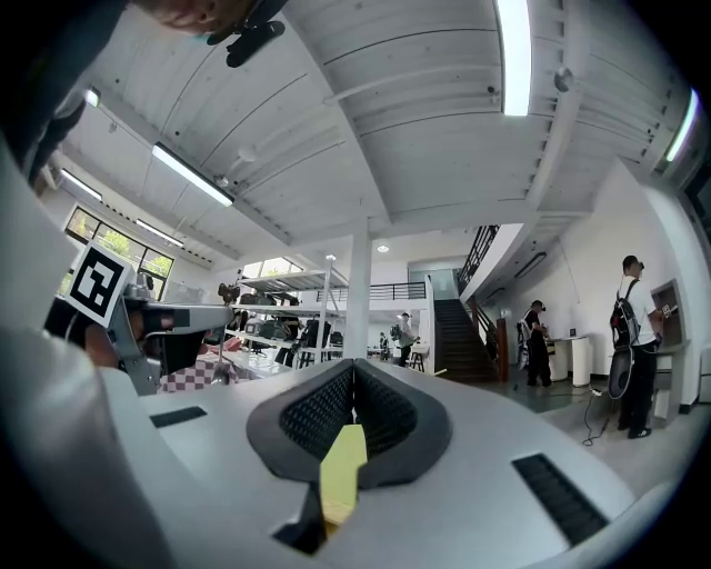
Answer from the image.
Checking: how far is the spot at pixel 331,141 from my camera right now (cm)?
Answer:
136.8 centimetres
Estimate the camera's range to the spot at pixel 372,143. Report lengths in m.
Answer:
1.371 metres
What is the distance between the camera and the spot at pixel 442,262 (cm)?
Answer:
787.3 centimetres
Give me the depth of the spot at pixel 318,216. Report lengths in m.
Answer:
2.461 metres
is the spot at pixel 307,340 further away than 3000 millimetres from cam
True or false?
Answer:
false
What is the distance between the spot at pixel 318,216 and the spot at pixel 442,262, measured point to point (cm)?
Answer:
729.3 centimetres
